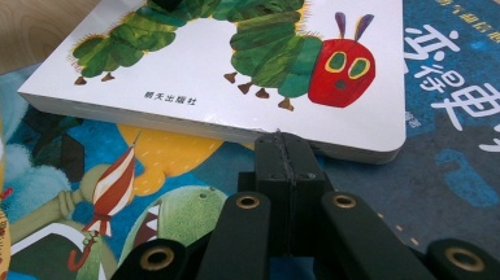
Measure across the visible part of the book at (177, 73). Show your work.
Physical span ≈ 17.3 cm
Edges: (35, 73), (403, 73)
Span in pixels = 403 - 35 = 368 px
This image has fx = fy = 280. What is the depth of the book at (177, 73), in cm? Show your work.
Depth = focal length * physical span / span in pixels = 280 * 17.3 / 368 = 13.2 cm
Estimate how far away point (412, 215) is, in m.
0.099
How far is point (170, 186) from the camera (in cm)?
11.7
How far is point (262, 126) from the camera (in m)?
0.096
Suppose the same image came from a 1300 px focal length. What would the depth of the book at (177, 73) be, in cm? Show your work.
Depth = focal length * physical span / span in pixels = 1300 * 17.3 / 368 = 61.1 cm
